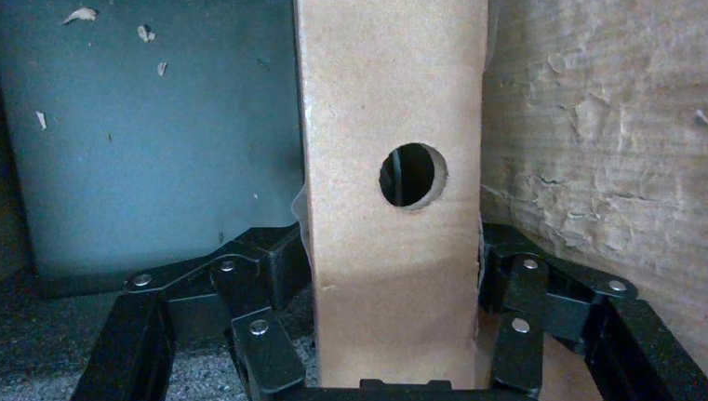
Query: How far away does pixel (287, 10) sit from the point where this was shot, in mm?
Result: Roughly 247 millimetres from the viewpoint.
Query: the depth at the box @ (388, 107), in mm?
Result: About 113 millimetres.
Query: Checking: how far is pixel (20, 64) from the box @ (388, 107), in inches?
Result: Just about 9.1 inches.
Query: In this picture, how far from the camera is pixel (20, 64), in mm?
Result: Approximately 227 millimetres.
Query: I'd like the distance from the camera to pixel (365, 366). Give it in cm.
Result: That's 12.5 centimetres.
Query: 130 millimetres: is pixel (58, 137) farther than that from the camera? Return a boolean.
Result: true
